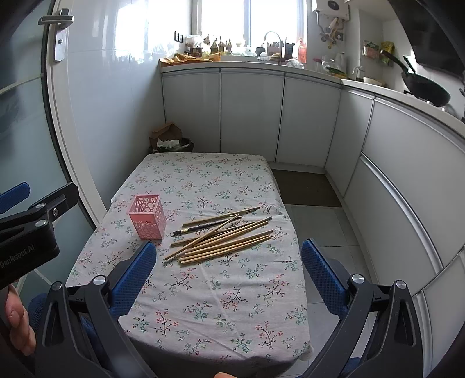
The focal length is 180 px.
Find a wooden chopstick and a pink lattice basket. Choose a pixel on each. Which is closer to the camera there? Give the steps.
Wooden chopstick: pixel (250, 209), depth ~ 54.5 cm
Pink lattice basket: pixel (146, 213), depth ~ 38.5 cm
Depths: 38.5 < 54.5
Closer: pink lattice basket
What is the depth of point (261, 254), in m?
0.413
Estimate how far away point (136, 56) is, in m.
0.644
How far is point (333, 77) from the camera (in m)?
0.823
